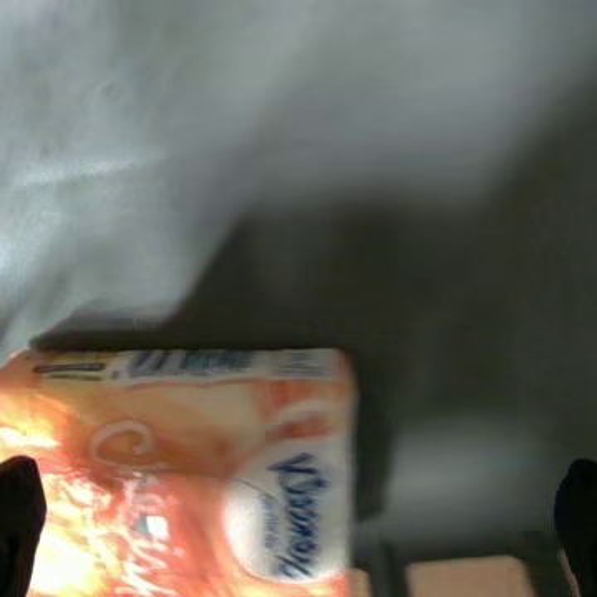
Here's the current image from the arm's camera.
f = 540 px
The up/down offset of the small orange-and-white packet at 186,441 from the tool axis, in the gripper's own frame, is 4 mm up.
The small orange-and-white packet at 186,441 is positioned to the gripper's left.
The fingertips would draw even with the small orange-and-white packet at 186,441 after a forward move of 8 mm.
